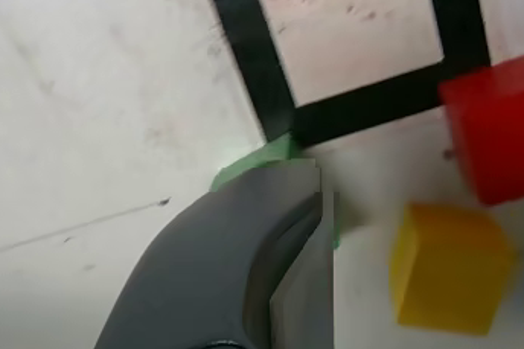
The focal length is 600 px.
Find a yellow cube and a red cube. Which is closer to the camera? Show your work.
Yellow cube: pixel (451, 268), depth ~ 23.3 cm
Red cube: pixel (514, 128), depth ~ 20.5 cm
Compare the depths: 20.5 < 23.3
Closer to the camera: red cube
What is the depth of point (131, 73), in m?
0.24
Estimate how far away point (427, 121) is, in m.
0.25
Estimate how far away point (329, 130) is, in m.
0.25
